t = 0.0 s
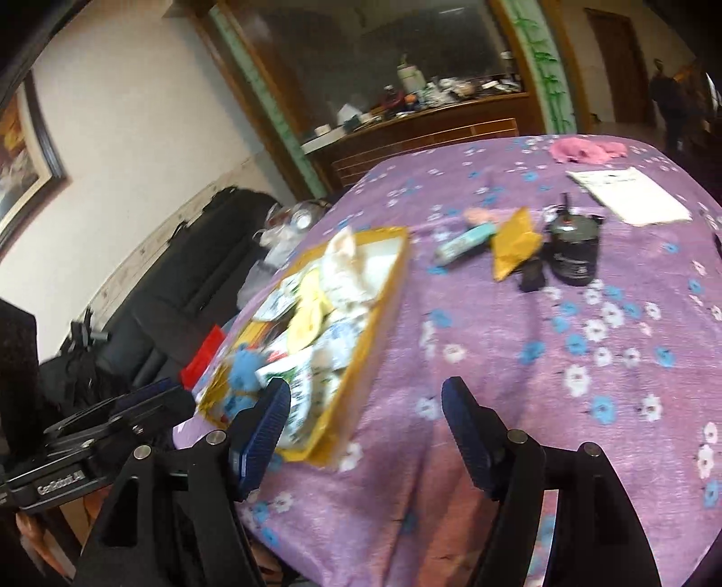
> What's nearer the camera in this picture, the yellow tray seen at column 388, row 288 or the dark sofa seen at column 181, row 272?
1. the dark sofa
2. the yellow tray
2.
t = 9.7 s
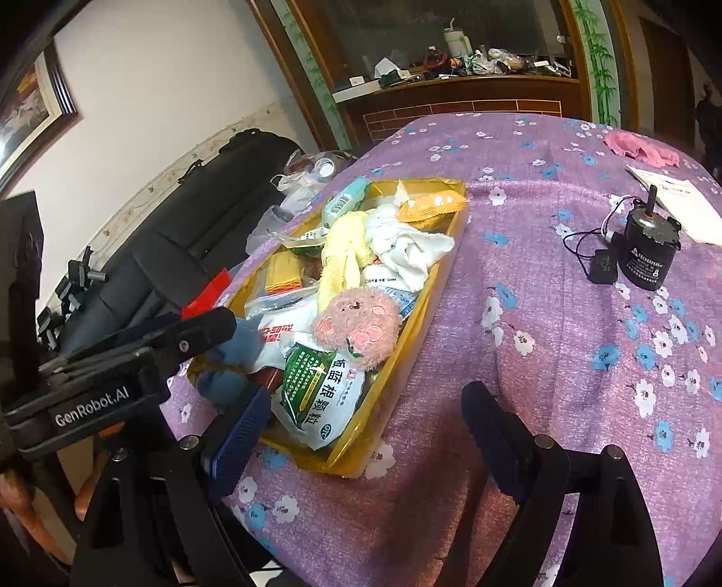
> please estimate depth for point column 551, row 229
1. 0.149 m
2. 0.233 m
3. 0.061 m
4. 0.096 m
2.
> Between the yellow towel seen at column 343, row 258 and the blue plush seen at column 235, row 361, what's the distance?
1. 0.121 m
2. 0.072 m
1.
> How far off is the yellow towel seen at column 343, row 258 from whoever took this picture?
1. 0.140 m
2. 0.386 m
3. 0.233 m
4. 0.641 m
3.
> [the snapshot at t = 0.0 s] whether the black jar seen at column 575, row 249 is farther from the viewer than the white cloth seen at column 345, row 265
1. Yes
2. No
2.
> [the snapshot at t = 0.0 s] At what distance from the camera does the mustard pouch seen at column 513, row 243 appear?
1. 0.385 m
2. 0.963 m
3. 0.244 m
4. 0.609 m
3.
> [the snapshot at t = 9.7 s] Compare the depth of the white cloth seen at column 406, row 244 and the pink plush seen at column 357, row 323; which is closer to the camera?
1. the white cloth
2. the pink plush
2.
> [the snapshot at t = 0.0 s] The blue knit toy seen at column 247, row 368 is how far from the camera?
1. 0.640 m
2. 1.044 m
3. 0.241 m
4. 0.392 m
3.
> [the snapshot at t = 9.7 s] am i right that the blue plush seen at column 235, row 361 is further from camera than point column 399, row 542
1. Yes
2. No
1.
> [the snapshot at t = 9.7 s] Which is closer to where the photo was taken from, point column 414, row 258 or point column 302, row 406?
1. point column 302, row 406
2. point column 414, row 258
1.
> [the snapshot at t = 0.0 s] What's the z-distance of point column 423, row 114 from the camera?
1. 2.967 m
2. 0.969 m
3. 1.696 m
2.
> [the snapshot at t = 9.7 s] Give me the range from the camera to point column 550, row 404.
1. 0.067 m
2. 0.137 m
2.
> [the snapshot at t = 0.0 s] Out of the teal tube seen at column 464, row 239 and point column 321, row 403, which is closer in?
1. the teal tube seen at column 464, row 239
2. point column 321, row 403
2.
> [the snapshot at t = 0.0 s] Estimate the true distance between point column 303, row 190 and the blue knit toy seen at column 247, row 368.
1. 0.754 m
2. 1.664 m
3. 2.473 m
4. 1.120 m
2.
